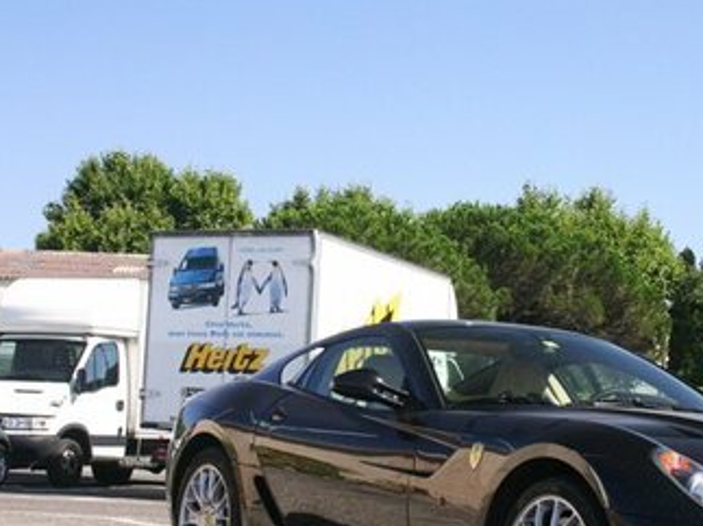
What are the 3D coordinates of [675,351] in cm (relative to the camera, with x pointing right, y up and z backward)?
(1538, -419, -7793)

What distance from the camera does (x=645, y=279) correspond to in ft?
257

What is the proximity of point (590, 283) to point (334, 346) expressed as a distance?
199ft

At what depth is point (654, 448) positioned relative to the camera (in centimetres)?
591

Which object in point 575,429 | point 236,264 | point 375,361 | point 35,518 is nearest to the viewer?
point 575,429

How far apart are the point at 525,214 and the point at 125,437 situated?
48.1 metres

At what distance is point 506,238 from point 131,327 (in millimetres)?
44232

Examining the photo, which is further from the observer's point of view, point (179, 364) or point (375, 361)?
point (179, 364)

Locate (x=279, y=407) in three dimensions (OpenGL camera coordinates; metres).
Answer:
(-0.34, -0.69, -7.88)

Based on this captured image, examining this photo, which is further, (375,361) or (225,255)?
(225,255)

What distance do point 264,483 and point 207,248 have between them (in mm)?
12481

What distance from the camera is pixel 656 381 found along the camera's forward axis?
24.5 ft

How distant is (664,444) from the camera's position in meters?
6.00

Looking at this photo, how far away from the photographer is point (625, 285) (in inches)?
2682

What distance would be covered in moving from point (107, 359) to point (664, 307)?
51.6 meters

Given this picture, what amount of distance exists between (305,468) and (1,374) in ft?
54.0

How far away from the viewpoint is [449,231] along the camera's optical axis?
6862 centimetres

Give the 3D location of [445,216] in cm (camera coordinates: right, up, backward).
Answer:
(396, 198, -6988)

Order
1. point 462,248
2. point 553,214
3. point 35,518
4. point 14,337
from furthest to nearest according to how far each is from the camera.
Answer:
point 553,214 > point 462,248 > point 14,337 > point 35,518

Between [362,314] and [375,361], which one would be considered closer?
[375,361]

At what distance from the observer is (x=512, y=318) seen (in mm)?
66511

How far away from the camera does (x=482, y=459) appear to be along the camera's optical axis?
253 inches

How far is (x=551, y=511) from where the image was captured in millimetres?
6069
